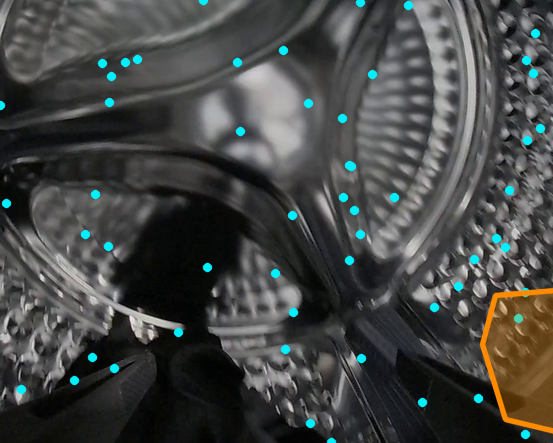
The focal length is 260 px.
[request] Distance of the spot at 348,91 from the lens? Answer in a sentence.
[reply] It's roughly 16.4 cm from the lens.
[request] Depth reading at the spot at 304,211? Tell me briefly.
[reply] Roughly 20.5 cm from the viewpoint.
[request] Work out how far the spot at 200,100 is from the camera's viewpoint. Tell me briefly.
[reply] About 15.0 cm from the camera.
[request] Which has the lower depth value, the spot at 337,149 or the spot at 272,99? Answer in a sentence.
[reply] That's the spot at 272,99.
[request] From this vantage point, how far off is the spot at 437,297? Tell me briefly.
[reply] 25.4 cm from the camera.
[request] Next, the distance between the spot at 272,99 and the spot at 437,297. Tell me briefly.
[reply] Straight line: 26.4 cm.
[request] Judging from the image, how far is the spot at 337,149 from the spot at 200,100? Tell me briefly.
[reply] About 10.0 cm.
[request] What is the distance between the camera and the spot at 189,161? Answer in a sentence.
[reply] I'd say 16.8 cm.
